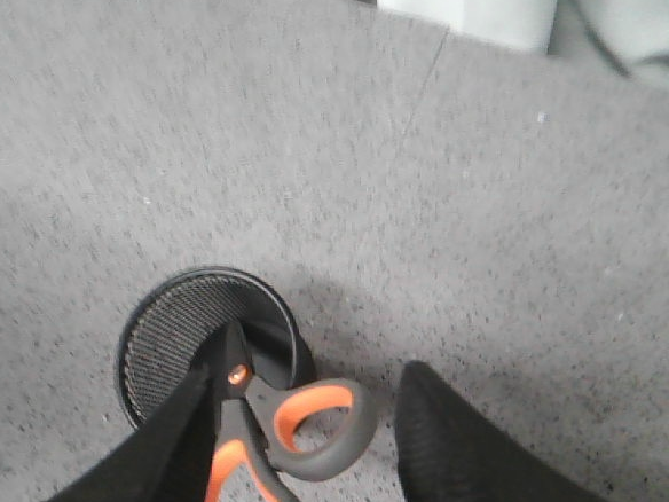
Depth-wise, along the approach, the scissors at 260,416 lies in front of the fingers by 0.09 m.
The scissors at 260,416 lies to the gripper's left.
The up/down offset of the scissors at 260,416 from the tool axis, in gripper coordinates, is 0.07 m down.
